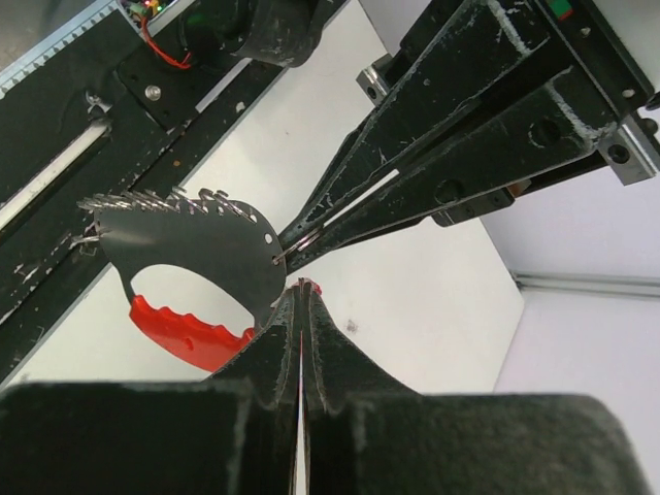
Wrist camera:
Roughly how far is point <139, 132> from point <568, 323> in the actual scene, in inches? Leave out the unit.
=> 32.9
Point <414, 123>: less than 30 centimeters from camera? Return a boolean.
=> true
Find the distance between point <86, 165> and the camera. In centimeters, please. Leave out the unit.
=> 37.3
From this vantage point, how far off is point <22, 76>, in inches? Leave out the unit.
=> 13.3
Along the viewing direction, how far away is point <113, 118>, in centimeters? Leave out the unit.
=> 38.7
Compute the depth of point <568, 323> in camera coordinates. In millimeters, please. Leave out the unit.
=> 881
